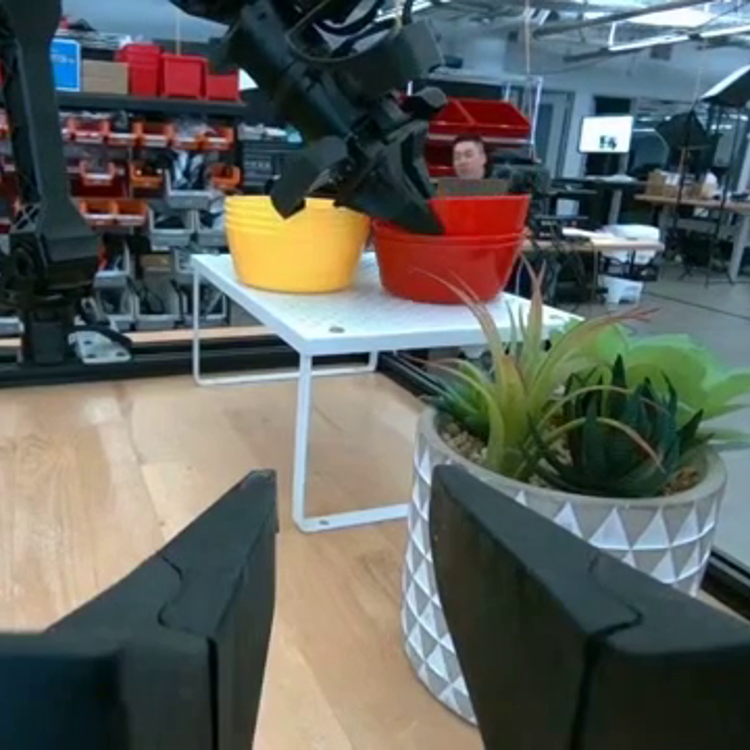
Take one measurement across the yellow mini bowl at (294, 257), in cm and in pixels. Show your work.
True size ≈ 10.5 cm
Edge pixels: (228, 242), (361, 248)
Size in the image = sqrt((361 - 228)^2 + (248 - 242)^2) = 133 px
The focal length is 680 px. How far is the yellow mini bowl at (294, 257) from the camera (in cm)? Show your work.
Distance = focal length * true size / size in the image = 680 * 10.5 / 133 = 53.7 cm
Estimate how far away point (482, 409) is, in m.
0.304
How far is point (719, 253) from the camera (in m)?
5.090
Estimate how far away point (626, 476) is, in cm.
25.7
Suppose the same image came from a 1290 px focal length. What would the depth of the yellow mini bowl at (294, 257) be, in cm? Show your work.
Distance = focal length * true size / size in the image = 1290 * 10.5 / 133 = 101.8 cm
